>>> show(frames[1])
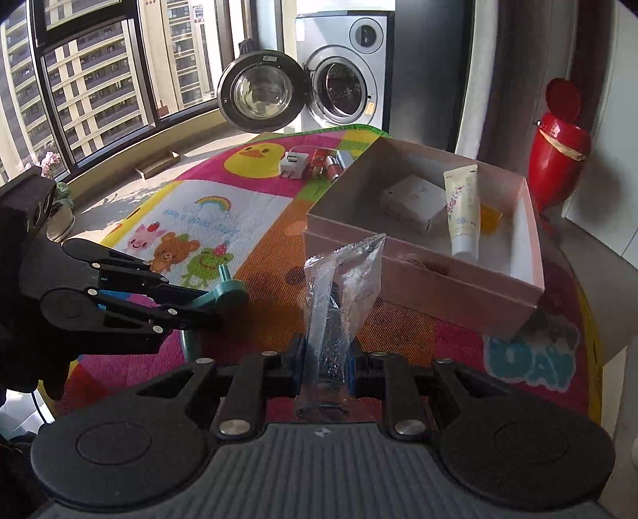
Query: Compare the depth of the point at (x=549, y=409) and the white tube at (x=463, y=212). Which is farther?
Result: the white tube at (x=463, y=212)
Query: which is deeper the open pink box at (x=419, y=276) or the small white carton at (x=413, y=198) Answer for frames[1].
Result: the small white carton
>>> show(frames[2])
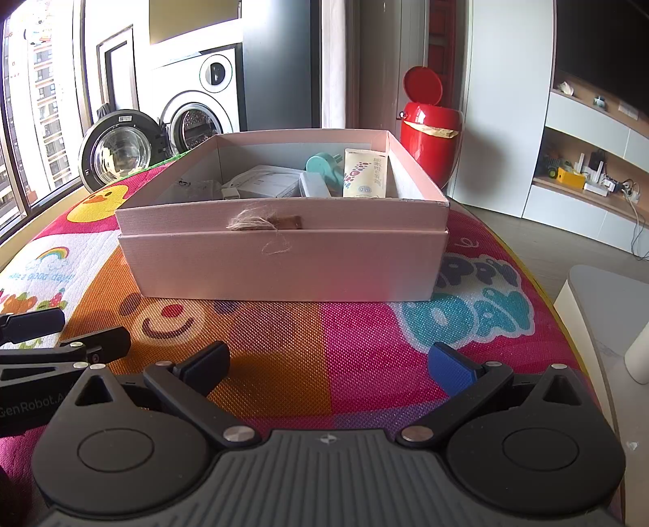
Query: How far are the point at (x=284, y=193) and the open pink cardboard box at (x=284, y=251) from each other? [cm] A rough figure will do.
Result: 12 cm
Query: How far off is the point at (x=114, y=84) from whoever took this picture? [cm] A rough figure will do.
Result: 128 cm
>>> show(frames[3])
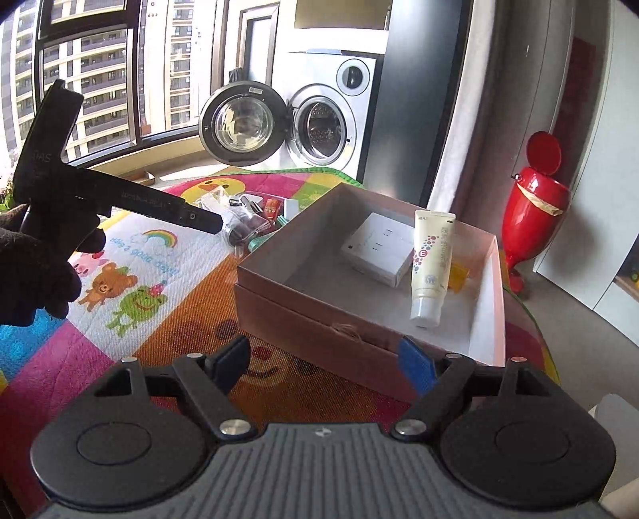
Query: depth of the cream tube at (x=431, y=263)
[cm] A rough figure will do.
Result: 28 cm
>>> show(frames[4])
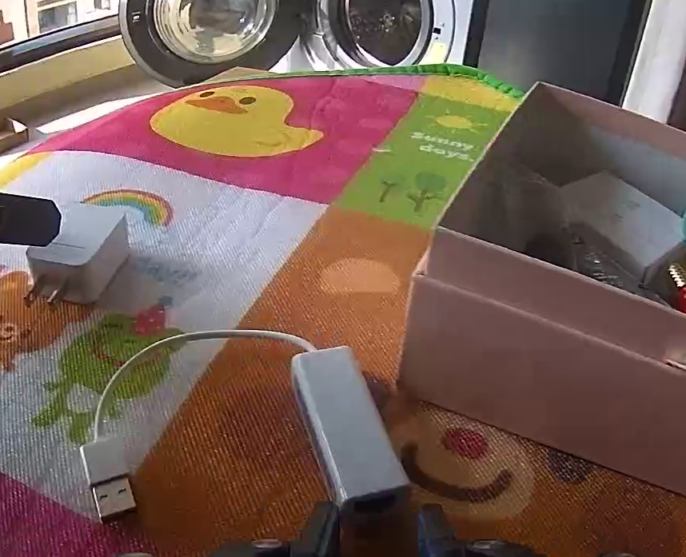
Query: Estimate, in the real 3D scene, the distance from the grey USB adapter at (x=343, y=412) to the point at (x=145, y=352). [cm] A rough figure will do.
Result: 9 cm
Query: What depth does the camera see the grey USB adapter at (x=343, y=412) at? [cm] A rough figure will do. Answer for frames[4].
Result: 17 cm
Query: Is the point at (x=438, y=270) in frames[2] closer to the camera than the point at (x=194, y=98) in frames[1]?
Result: yep
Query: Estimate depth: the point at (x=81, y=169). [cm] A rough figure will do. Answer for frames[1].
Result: 139 cm
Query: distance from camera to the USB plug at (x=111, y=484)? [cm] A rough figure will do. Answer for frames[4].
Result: 17 cm
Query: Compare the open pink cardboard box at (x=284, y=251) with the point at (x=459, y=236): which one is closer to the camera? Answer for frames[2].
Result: the open pink cardboard box at (x=284, y=251)
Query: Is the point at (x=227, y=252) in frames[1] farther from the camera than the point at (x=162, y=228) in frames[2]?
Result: yep
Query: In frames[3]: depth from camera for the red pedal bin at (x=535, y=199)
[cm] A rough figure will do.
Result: 87 cm
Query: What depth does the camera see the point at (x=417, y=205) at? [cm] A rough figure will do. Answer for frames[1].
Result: 32 cm
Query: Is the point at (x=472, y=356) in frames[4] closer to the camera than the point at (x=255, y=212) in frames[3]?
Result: yep
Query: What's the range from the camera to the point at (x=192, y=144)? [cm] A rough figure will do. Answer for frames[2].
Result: 143 cm
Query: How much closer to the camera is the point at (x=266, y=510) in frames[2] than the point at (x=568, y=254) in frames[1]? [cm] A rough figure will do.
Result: 100 cm
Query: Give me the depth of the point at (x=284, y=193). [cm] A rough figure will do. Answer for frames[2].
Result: 27 cm
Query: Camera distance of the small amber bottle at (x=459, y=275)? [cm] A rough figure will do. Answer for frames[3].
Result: 30 cm
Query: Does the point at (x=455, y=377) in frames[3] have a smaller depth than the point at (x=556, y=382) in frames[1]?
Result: yep
